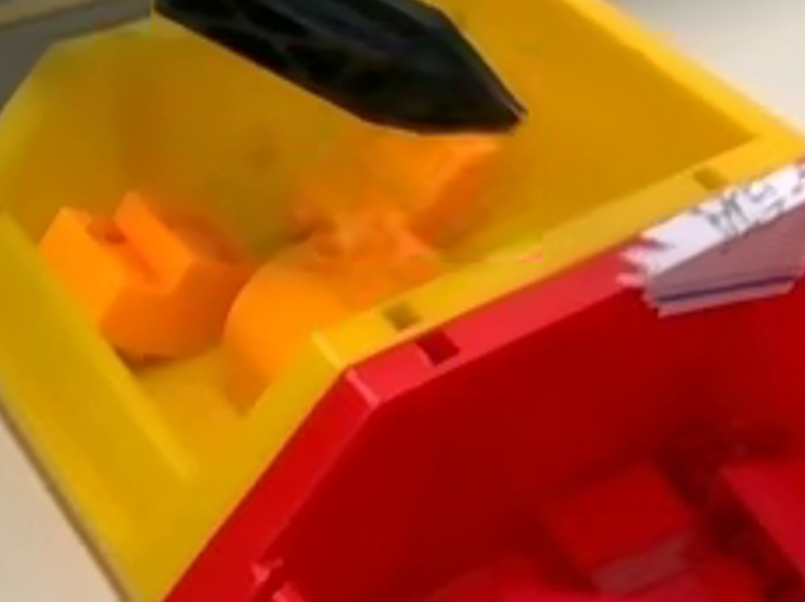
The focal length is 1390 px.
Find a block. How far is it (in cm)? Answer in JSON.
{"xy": [617, 530], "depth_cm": 31.6}
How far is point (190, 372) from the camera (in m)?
0.356
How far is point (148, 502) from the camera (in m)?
0.285
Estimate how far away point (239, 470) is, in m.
0.273
